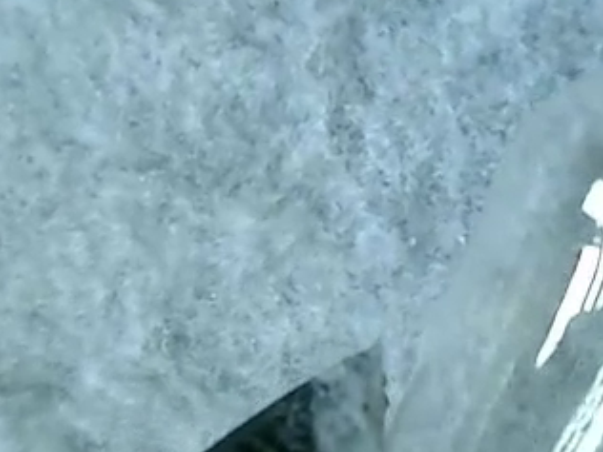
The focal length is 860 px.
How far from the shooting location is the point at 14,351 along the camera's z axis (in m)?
0.15

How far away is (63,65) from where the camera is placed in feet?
0.44

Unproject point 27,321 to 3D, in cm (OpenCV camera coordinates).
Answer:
(-4.6, 1.6, 15.2)

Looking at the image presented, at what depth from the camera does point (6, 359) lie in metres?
0.16

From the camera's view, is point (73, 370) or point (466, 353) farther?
point (73, 370)

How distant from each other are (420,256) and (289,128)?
0.090ft

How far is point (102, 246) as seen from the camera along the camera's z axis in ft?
0.47

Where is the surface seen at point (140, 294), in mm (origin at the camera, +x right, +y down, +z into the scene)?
(-26, 11, 145)

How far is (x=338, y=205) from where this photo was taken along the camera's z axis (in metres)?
0.13

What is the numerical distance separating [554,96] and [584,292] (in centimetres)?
2.8

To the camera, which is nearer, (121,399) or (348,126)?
(348,126)

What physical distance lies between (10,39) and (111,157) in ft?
0.07

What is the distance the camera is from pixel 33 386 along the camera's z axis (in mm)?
156

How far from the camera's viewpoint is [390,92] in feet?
0.40

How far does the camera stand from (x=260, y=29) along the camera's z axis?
125 mm

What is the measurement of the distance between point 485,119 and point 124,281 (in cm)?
6.4

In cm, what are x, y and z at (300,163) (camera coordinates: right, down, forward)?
(0.0, -0.9, 13.0)

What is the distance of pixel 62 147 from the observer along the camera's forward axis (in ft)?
0.46

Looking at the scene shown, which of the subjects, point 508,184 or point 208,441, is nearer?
point 508,184

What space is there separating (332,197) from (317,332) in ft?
0.08

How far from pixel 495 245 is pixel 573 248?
11 millimetres
